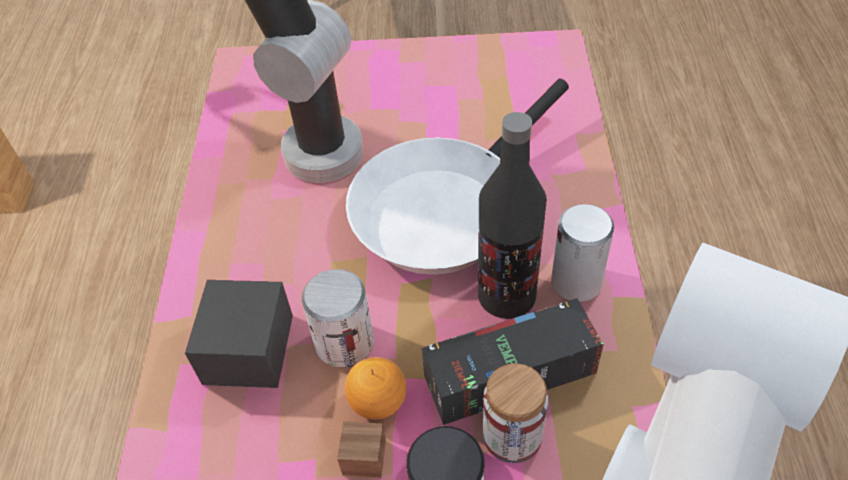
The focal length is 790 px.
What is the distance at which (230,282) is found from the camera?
37.97 inches

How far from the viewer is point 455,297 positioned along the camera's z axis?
3.368ft

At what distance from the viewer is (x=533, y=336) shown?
0.905m

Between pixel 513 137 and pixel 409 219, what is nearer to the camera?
pixel 513 137

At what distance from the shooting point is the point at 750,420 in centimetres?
55.9

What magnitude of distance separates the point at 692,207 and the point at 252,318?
56.72 inches

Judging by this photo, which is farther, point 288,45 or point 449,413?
point 288,45

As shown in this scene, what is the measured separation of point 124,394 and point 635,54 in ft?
5.750

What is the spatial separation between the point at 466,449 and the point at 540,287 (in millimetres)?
262

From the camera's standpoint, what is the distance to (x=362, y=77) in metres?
1.317

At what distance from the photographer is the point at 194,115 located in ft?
7.749

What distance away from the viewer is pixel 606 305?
100.8 cm

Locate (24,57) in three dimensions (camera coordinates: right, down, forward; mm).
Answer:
(-1310, -598, 2583)

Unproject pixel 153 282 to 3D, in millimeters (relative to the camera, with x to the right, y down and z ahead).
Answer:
(-677, 106, 1971)

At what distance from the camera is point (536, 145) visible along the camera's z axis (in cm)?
119.6

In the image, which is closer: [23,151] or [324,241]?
[324,241]

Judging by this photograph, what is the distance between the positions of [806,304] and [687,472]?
14.7cm
